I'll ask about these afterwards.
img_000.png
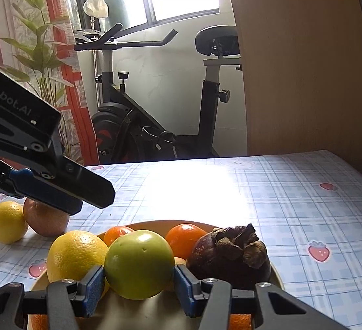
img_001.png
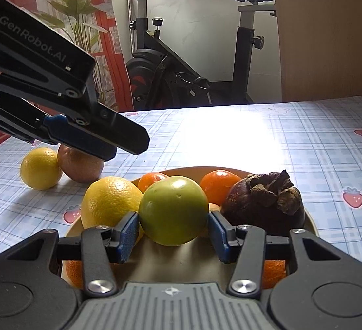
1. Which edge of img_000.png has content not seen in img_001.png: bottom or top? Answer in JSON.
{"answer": "top"}
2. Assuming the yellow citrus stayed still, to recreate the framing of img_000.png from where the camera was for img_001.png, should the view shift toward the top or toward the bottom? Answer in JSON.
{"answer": "toward the top"}
